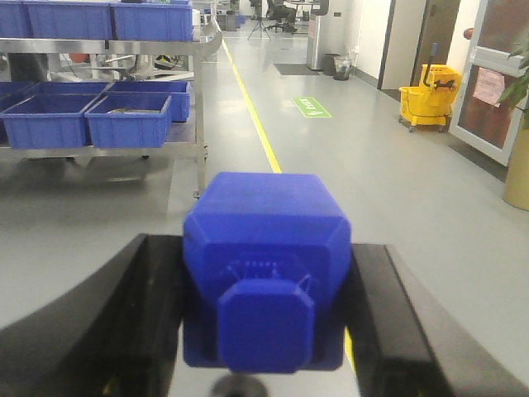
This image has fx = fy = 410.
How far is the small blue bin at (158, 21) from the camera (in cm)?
159.1
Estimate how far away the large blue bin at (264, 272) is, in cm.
9.5
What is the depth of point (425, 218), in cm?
222.4
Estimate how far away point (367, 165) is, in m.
2.907
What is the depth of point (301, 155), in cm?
307.4
